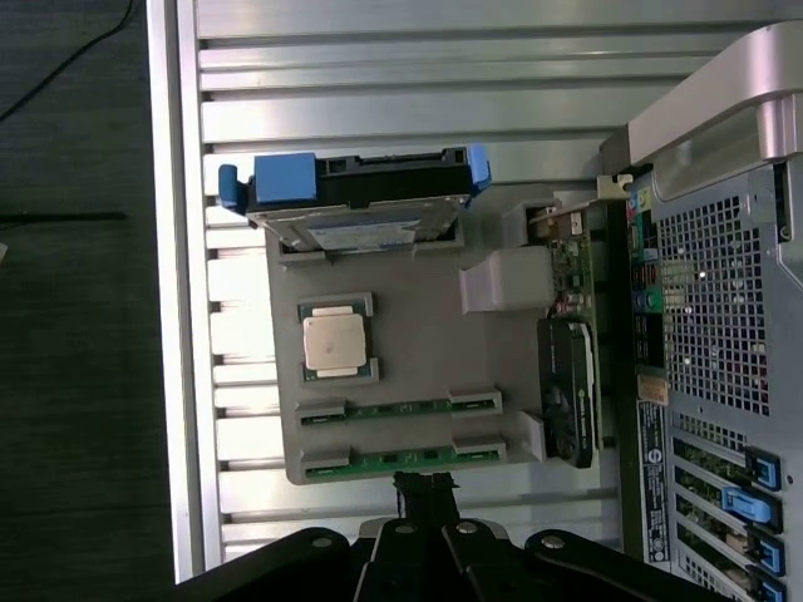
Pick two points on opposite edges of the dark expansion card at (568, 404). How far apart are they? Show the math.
Actual span: about 9.3 cm
Opposite edges: (563, 317), (572, 465)
Span in the image = sqrt((572 - 563)^2 + (465 - 317)^2) = 148 px
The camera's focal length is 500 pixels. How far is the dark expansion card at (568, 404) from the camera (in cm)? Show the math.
Distance = focal length * actual span / span in the image = 500 * 9.3 / 148 = 31.4 cm
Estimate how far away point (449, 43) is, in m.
0.379
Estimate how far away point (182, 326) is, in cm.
37.2
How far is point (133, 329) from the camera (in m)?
1.211
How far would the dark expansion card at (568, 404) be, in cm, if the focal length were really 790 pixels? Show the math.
Distance = focal length * actual span / span in the image = 790 * 9.3 / 148 = 49.6 cm
